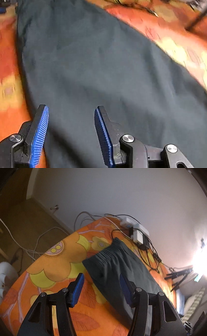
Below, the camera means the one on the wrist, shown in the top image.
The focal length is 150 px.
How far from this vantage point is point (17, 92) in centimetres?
20.6

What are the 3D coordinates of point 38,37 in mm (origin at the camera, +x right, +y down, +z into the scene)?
(-115, -84, 246)

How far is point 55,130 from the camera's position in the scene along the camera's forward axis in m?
0.165

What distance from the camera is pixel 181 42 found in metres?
0.261

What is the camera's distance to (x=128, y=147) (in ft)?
0.248

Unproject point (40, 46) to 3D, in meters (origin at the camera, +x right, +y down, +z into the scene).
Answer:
(-0.106, -0.065, 0.237)

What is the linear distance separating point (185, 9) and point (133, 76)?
27.1cm

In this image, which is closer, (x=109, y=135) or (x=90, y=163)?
(x=109, y=135)

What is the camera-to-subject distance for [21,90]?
20.7 centimetres

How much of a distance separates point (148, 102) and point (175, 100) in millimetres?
42

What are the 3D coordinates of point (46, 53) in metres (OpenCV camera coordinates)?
(-0.092, -0.049, 0.229)

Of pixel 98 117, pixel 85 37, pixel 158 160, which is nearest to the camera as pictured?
pixel 158 160

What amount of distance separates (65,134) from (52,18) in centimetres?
22.3

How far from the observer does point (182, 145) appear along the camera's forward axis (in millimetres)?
166

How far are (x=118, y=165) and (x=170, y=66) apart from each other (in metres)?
0.190

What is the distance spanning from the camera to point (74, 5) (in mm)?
279

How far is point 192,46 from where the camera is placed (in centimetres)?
25.8

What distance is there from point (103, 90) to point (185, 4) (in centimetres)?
34.1

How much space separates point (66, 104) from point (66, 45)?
3.97 inches

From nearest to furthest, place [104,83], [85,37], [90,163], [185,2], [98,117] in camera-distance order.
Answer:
[98,117] < [90,163] < [104,83] < [85,37] < [185,2]

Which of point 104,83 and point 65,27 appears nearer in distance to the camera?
point 104,83

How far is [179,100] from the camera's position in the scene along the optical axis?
0.193 metres

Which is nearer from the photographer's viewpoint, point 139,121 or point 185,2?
point 139,121
